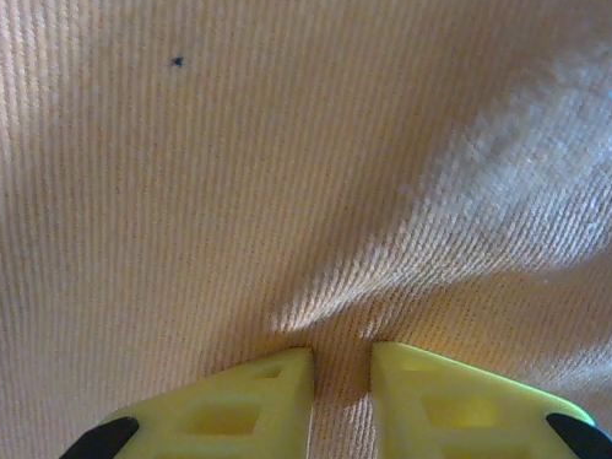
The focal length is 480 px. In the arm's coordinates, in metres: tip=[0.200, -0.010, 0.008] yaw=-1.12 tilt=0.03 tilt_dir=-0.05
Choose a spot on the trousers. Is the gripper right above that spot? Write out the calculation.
Trousers: at (309, 135)
Spot straight below the gripper: (340, 366)
Offset right in the image ≈ -0.003 m
Offset up in the image ≈ 0.048 m
Image right, in the arm's axes = (cos(yaw), sin(yaw)) = (cos(-1.12), sin(-1.12)) = (0.436, -0.900)
Image up, in the arm's axes = (-sin(yaw), cos(yaw)) = (0.900, 0.436)
Move = offset right · image right + offset up · image up = -0.003 · (0.436, -0.900) + 0.048 · (0.900, 0.436) = (0.042, 0.024) m
Goal = tip + move = (0.200, -0.010) + (0.042, 0.024) = (0.242, 0.014) m
Distance to move = √(0.042² + 0.024²) = 0.048 m
Lined up (within 0.02 m)? 0.048 ≥ 0.02, so no
